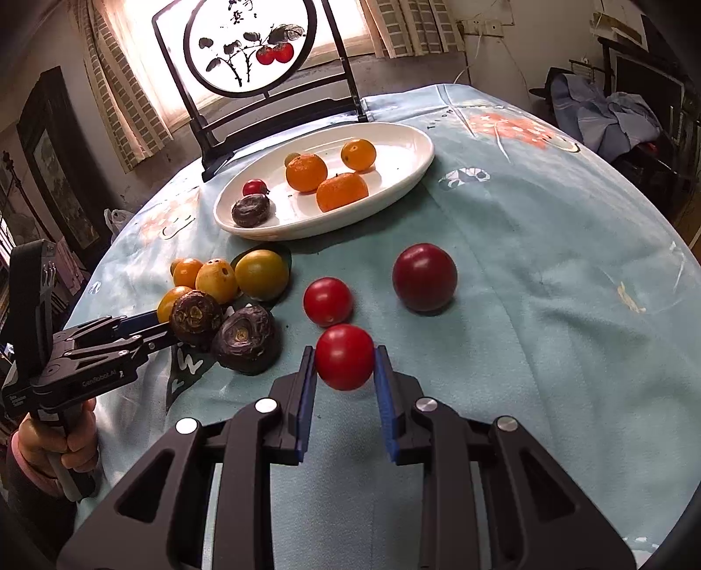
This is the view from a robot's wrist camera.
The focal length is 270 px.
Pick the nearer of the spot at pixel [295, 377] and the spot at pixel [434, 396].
the spot at pixel [295, 377]
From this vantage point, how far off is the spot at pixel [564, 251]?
0.136 m
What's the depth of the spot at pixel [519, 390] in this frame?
0.105 m
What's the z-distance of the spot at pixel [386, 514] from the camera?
0.087 m
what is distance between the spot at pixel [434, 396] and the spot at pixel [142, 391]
0.231 m
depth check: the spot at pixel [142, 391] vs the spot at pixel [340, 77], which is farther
the spot at pixel [340, 77]
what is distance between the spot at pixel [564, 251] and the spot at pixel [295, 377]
0.180 m
